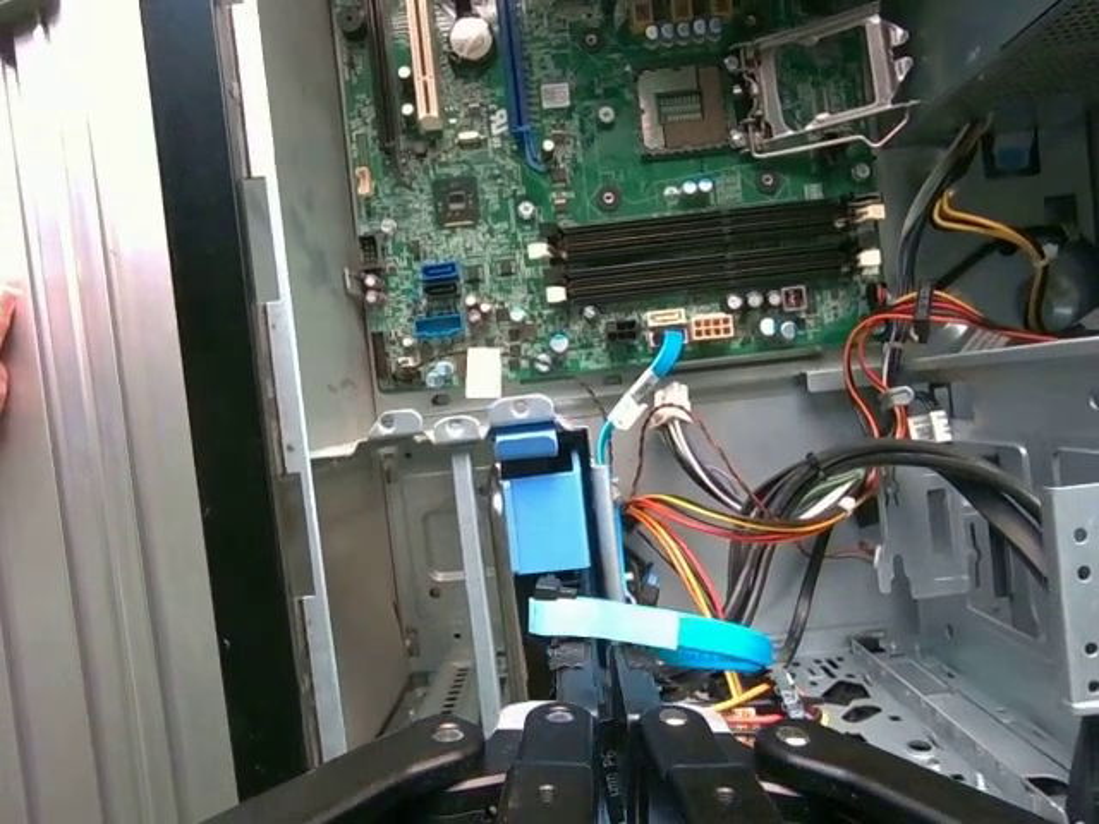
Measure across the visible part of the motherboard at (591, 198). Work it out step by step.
True size ≈ 24.3 cm
Endpoints: (354, 198), (874, 198)
Size in pixels = 874 − 354 = 520 px
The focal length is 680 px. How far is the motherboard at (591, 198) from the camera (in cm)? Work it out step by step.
Distance = focal length × true size / size in pixels = 680 × 24.3 / 520 = 31.8 cm
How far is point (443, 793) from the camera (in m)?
0.099
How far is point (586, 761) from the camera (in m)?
0.098
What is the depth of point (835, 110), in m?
0.316
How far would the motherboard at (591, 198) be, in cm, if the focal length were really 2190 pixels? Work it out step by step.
Distance = focal length × true size / size in pixels = 2190 × 24.3 / 520 = 102.3 cm
